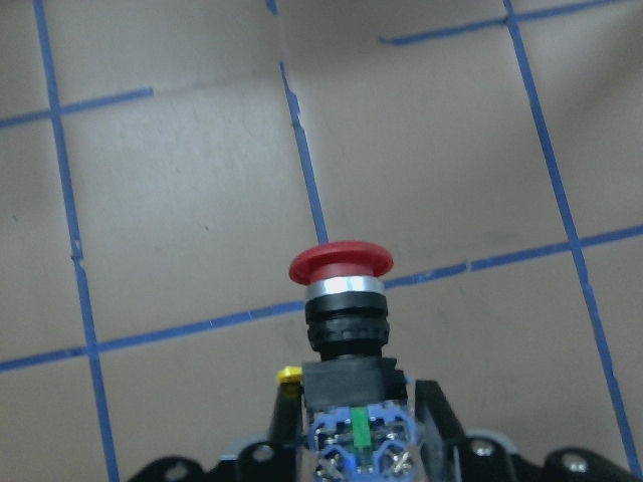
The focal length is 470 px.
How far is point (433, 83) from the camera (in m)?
0.47
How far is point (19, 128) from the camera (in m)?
0.47
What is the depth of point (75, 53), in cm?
48.2
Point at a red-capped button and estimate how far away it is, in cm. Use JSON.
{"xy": [340, 258], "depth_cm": 16.5}
